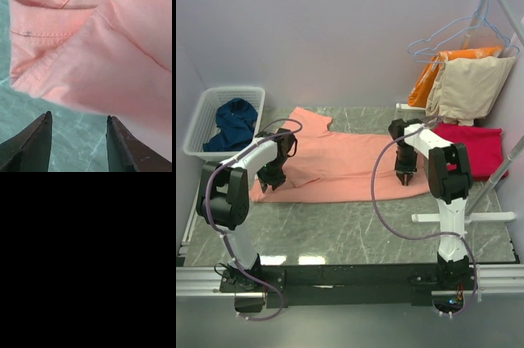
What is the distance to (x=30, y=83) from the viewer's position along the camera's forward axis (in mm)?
211

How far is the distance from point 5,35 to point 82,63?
6.5 cm

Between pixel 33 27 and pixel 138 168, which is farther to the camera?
pixel 33 27

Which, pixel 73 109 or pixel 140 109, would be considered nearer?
pixel 140 109

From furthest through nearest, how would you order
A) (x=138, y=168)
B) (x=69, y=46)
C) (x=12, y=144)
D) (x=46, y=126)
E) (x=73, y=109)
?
1. (x=73, y=109)
2. (x=69, y=46)
3. (x=46, y=126)
4. (x=12, y=144)
5. (x=138, y=168)

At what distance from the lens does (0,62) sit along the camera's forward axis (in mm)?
222

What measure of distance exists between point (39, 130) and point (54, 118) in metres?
0.12

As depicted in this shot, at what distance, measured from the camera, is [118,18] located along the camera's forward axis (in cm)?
16.7

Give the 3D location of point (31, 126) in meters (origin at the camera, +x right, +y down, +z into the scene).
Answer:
(-0.025, 0.018, 0.123)

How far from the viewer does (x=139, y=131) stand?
201 millimetres

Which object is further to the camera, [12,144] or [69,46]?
[69,46]

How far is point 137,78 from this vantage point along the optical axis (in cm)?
18.0

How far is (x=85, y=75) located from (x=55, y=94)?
32 mm

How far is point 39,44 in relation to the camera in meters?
0.19

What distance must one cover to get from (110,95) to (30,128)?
0.276ft

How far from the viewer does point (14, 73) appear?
0.709 ft

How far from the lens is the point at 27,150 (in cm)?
9.4

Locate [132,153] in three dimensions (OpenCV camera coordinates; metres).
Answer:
(0.016, 0.023, 0.091)

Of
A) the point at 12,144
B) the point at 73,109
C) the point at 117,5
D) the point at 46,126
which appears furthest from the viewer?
the point at 73,109

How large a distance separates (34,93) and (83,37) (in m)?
0.07

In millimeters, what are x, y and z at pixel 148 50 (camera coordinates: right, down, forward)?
(40, -23, 171)

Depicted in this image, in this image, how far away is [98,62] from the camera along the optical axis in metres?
0.18

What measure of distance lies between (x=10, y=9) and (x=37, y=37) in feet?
0.09
